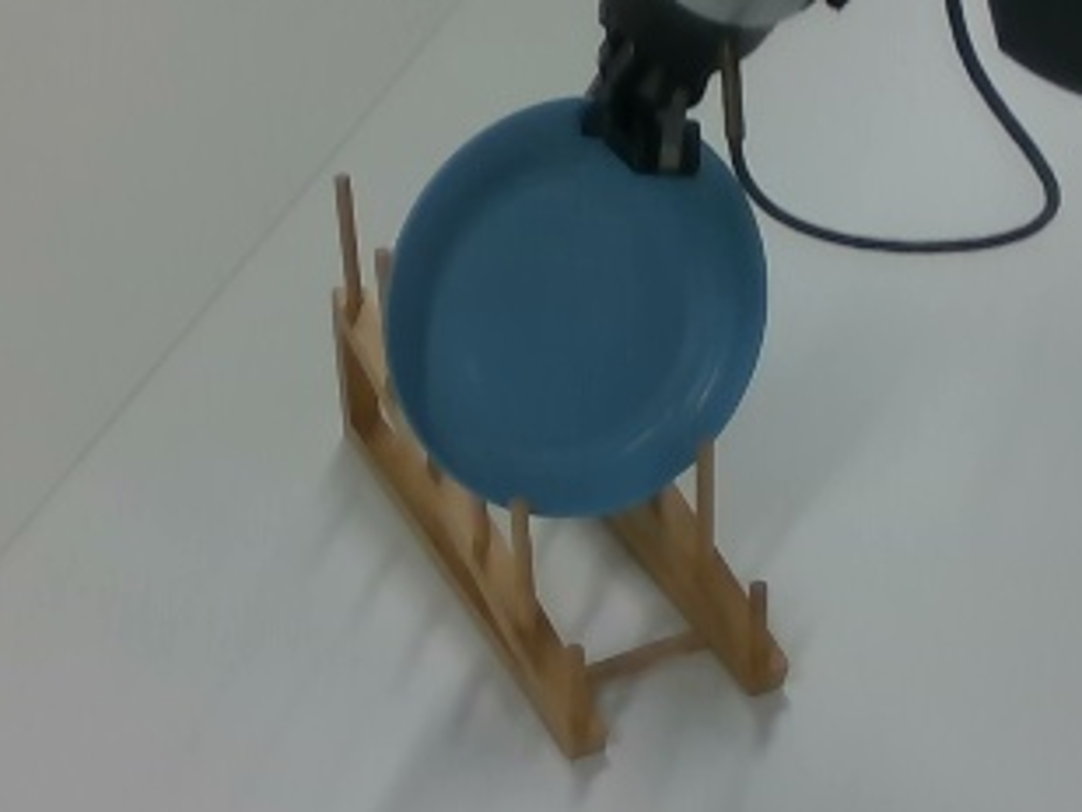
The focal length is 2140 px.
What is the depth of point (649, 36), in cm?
84.7
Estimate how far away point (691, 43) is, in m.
0.84
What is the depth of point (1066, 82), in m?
0.73
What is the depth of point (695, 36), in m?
0.83
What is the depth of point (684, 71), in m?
0.86
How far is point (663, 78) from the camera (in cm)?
87.1
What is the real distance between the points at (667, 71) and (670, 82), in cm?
0.5
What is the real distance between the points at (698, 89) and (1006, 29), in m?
0.16
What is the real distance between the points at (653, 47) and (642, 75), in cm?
4.3
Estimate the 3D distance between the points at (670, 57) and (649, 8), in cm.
2.8
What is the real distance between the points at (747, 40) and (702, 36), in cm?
2.0
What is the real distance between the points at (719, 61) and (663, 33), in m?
0.03
